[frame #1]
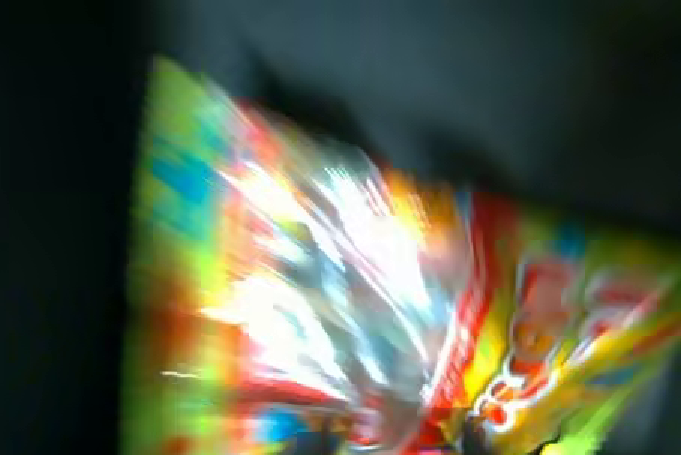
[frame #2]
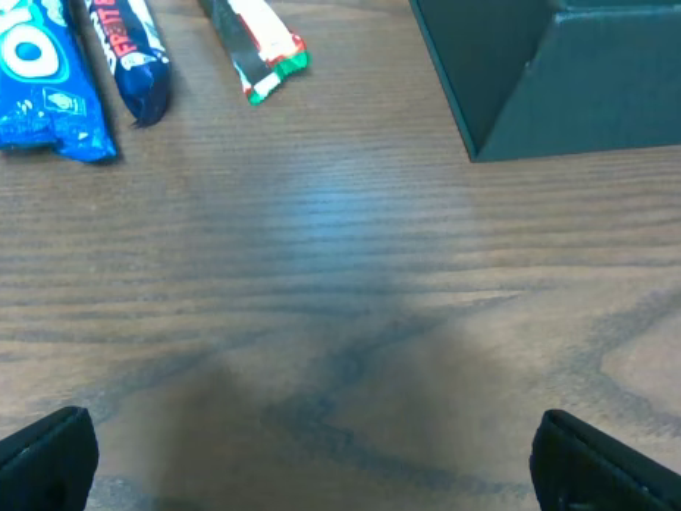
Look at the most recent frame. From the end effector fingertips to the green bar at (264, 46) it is 0.196 meters.
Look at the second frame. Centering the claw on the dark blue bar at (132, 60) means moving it 0.078 meters to the left and 0.061 meters up.
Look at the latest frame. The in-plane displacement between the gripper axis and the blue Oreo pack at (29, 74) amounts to 0.117 meters to the left and 0.057 meters up.
